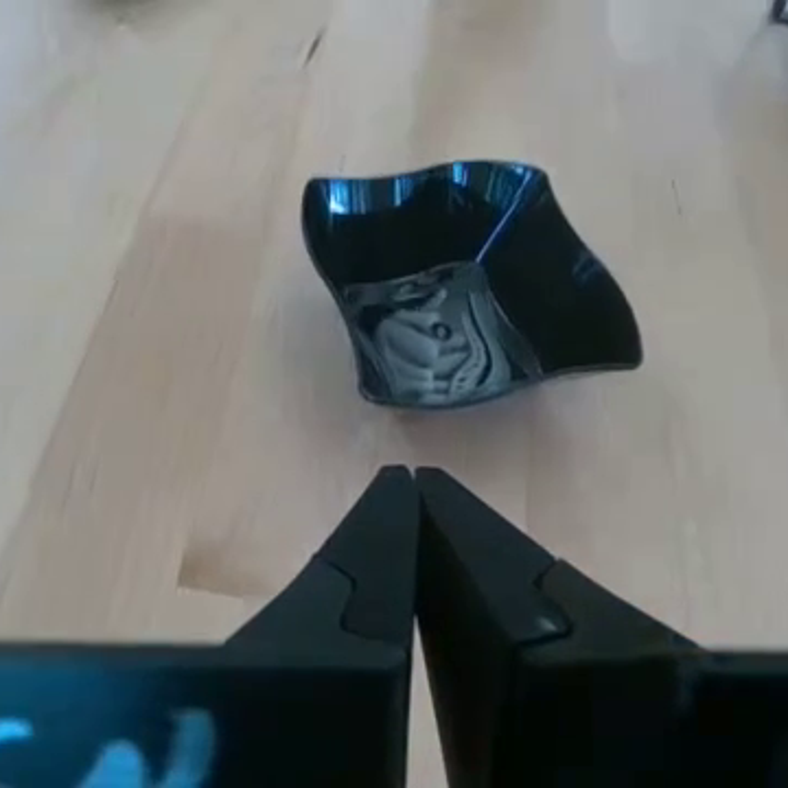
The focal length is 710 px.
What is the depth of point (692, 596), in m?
0.216
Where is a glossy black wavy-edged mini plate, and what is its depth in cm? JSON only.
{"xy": [471, 265], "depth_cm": 24.8}
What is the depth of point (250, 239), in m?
0.267
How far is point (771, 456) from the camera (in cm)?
24.8
